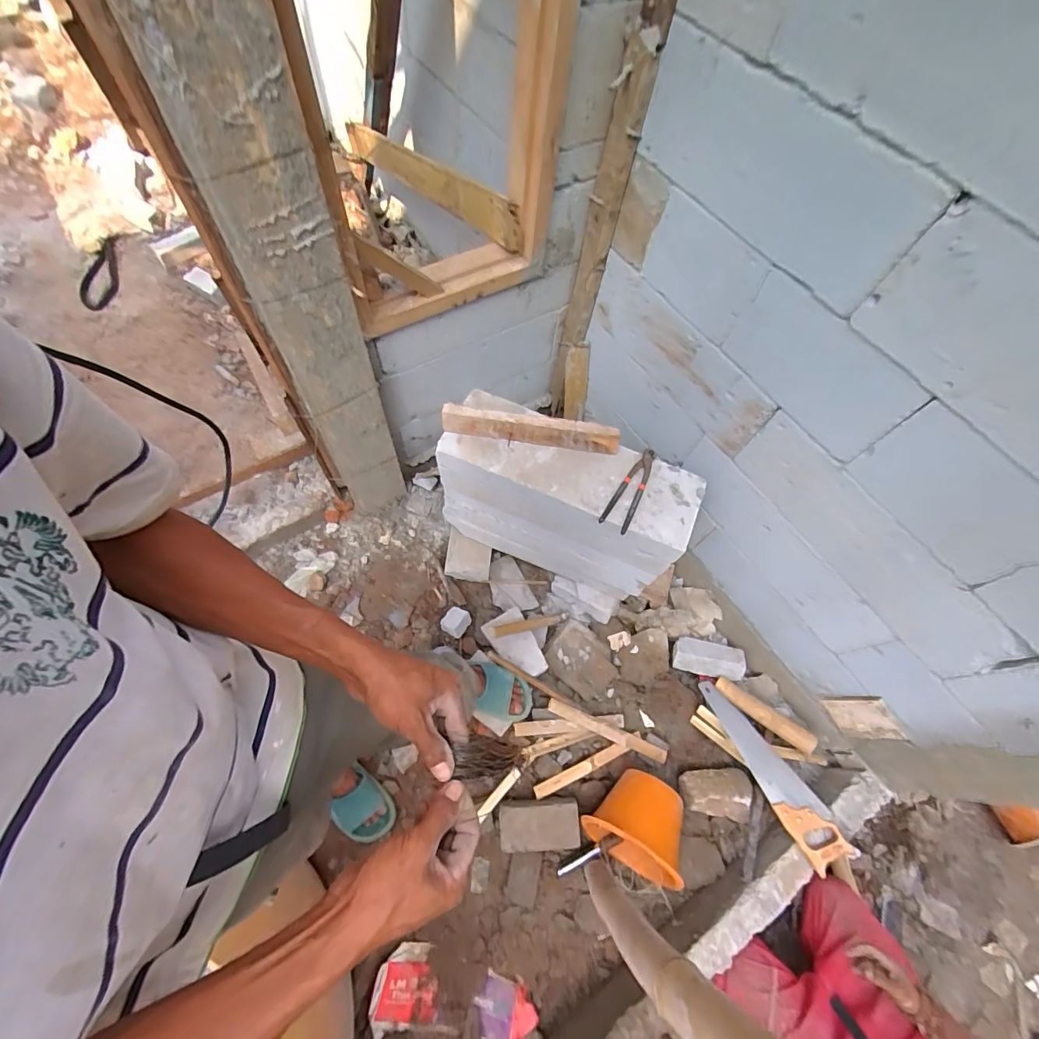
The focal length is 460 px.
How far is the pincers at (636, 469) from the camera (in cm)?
99.8
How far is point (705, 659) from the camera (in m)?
1.36
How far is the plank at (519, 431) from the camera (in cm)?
102.4
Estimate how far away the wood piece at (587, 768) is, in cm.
125.6
